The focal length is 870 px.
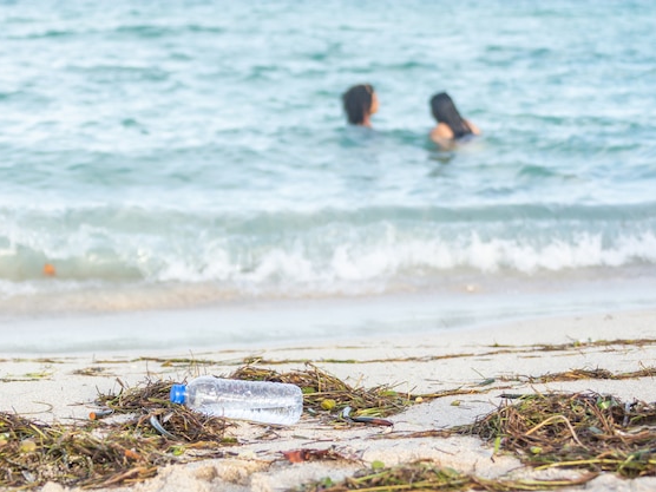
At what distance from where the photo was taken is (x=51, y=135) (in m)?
9.48

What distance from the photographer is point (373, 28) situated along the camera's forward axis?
1624 cm

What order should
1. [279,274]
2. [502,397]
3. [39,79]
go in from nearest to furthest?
1. [502,397]
2. [279,274]
3. [39,79]

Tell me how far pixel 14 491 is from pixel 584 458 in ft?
4.91

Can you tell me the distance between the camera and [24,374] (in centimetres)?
361

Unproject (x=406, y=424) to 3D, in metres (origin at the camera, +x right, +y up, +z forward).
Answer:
(0.25, -0.57, 2.78)

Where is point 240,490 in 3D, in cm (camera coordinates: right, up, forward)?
(-23, -64, 228)

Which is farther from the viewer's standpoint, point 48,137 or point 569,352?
point 48,137

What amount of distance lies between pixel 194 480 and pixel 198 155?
6965mm

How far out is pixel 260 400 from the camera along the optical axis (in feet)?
9.87

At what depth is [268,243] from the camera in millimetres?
6594

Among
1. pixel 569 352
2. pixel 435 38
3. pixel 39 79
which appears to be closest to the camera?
pixel 569 352

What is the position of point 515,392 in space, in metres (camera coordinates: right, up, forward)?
(0.67, -0.53, 3.15)

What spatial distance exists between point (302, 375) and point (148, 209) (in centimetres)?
428

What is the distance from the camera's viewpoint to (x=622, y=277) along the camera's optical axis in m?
6.25

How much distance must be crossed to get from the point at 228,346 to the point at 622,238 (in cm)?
370

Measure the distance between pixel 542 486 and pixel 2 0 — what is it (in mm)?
16802

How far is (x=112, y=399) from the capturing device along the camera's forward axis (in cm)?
305

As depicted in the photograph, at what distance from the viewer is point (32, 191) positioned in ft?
25.4

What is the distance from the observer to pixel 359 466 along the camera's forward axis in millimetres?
2360

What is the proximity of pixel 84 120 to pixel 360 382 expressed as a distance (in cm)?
760

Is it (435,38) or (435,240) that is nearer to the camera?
(435,240)
